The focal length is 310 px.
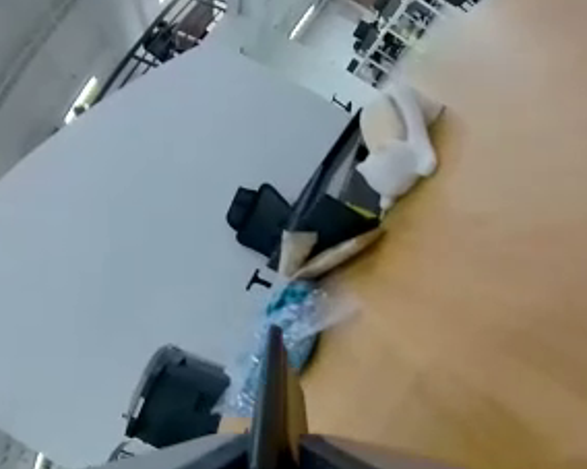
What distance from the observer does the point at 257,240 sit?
232.7 centimetres

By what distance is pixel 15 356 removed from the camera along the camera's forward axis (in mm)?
1782

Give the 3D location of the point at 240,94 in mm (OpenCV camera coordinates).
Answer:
(-425, -1180, 2526)

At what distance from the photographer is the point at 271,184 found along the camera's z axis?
2.469 m

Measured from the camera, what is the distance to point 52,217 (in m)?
2.032

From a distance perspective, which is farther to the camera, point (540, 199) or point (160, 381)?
point (160, 381)

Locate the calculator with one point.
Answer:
(271,399)

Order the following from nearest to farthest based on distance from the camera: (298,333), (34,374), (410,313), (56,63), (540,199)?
1. (540,199)
2. (410,313)
3. (298,333)
4. (34,374)
5. (56,63)

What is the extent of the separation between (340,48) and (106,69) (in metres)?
4.528

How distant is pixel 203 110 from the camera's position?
2.433 m

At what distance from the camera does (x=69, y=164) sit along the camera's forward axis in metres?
2.123

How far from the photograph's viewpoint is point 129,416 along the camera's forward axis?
176.5 centimetres

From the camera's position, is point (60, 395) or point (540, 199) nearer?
point (540, 199)

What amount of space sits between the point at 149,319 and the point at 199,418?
812 millimetres

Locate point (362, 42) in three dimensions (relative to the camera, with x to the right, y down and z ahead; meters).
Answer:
(1.433, -3.970, 6.036)

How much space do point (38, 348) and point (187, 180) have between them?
1.752 m

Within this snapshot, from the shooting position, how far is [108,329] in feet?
6.570

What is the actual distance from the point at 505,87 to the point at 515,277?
8.44 inches
